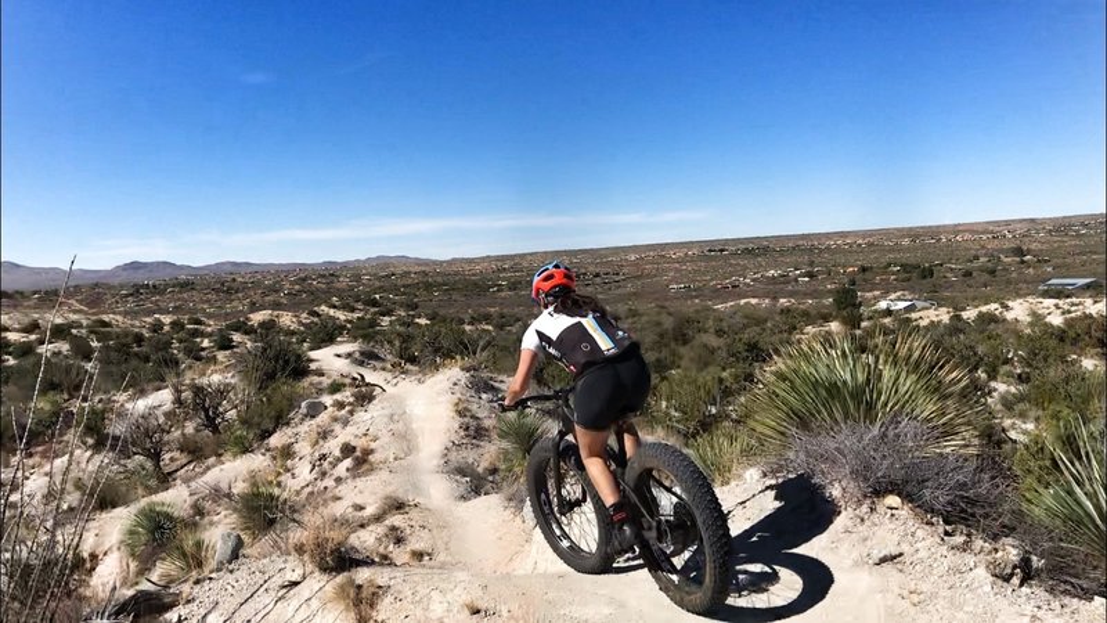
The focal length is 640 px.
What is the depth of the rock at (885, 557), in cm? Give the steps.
Edge pixels: (869, 562), (904, 552)
True size ~ 24.5 cm
Apparent size = sqrt((904 - 869)**2 + (562 - 552)**2) = 36 px
Distance from the camera = focal length * true size / apparent size = 640 * 24.5 / 36 = 435.6 cm
